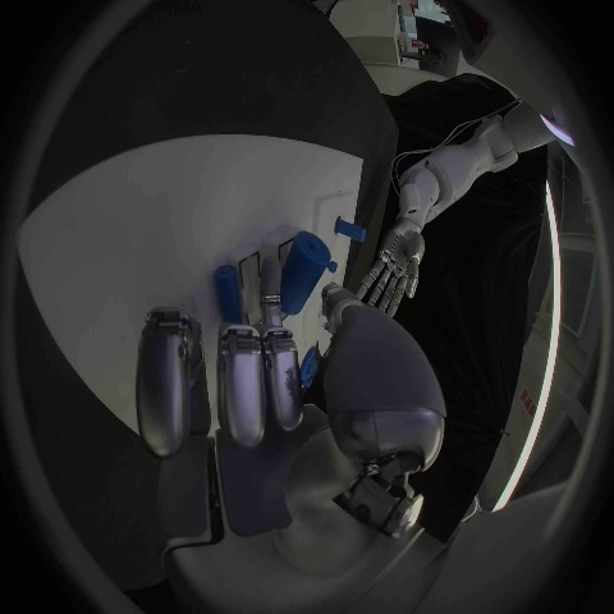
(1) I want to know how far pixel (193, 142) is from the camera. [cm]
Solution: 6.5 centimeters.
(2) is the camera less than 70 centimeters away from pixel (311, 340)
Write 1 for yes and 0 for no.
Solution: 1
(3) How much extra distance from the camera does pixel (417, 211) have compared with pixel (189, 270)? [cm]
Solution: 21.6 centimeters.
(4) Check if pixel (228, 284) is closer to camera than pixel (168, 225). Write 1 for yes and 0 for no.
Solution: 0
(5) What depth does the camera see pixel (206, 269) at? [cm]
Solution: 10.2 centimeters.
